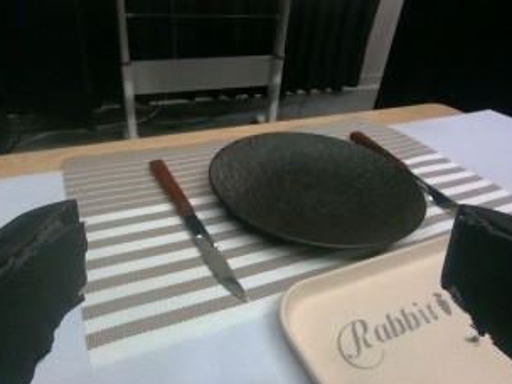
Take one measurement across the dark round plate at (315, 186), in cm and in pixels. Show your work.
True size ≈ 20.3 cm
Edges: (209, 169), (425, 212)
Size in the image = √((425 - 209)² + (212 - 169)²) = 220 px
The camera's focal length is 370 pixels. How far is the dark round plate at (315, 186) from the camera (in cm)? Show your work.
Distance = focal length · true size / size in the image = 370 · 20.3 / 220 = 34.1 cm
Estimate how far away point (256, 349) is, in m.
0.229
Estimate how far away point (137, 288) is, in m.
0.263
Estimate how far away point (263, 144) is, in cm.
42.5
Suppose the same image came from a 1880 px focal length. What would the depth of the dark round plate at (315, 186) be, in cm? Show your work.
Distance = focal length · true size / size in the image = 1880 · 20.3 / 220 = 173.5 cm
